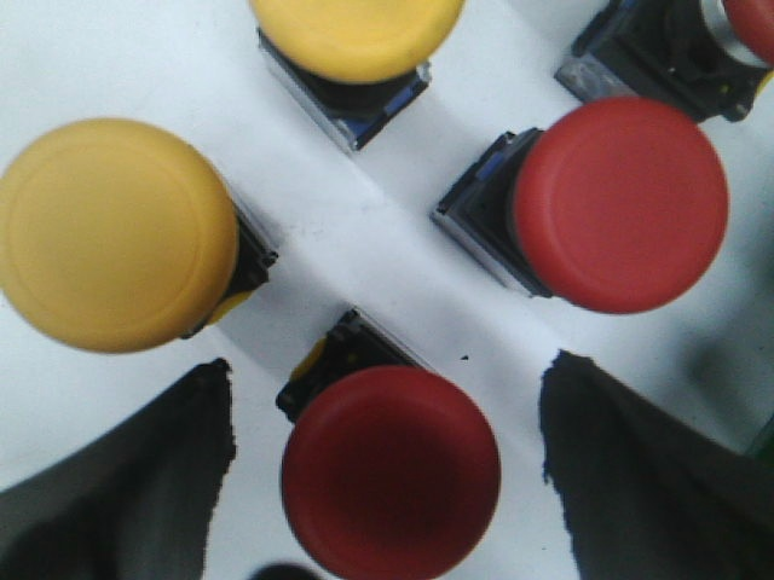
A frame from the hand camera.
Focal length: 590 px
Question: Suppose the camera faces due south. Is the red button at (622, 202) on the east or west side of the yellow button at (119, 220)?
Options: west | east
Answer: west

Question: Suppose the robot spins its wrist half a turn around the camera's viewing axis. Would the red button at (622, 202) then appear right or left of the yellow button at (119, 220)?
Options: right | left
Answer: left

